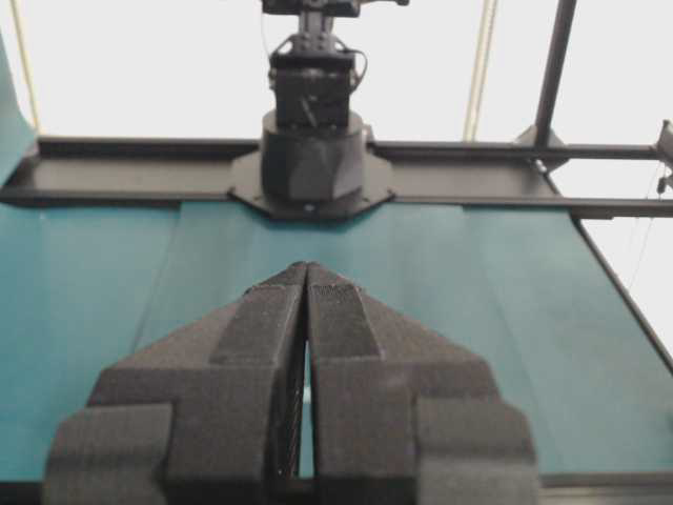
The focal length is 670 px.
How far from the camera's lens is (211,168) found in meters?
0.793

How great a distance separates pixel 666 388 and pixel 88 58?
0.998 metres

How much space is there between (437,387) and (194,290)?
510mm

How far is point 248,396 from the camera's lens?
0.091 m

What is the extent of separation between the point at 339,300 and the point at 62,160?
0.751 meters

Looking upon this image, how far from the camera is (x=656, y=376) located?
508mm

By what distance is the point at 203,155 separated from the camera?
82.2 centimetres

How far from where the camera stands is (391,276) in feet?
2.006

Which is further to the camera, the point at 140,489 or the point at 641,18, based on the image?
the point at 641,18

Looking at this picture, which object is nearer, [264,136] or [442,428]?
[442,428]

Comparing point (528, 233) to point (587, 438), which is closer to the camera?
point (587, 438)

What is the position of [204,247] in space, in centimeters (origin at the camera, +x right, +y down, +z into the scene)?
(-11.5, 0.0, 64.4)

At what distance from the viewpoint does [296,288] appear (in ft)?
0.447

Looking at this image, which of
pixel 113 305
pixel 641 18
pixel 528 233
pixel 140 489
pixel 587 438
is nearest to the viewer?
pixel 140 489

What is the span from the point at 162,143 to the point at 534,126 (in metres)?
0.495

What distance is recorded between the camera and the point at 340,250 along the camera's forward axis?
0.645m

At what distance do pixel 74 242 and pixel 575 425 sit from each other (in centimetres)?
47.6

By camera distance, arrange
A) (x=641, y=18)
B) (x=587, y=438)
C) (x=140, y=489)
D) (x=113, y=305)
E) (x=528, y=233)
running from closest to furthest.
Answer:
(x=140, y=489) < (x=587, y=438) < (x=113, y=305) < (x=528, y=233) < (x=641, y=18)

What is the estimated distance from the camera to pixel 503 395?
91mm

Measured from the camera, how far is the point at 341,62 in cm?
66.2

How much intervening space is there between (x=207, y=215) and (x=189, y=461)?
622 millimetres

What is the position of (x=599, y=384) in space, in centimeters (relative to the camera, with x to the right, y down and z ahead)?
(20.7, 10.2, 50.0)

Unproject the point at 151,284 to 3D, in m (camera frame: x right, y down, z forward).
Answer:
(-0.153, 0.032, 0.595)
